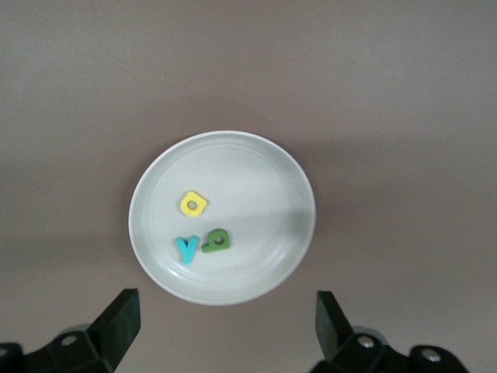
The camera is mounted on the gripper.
1. Before I do anything, I need to know how wide the beige plate is. Reply in plain English.
It measures about 20 cm.
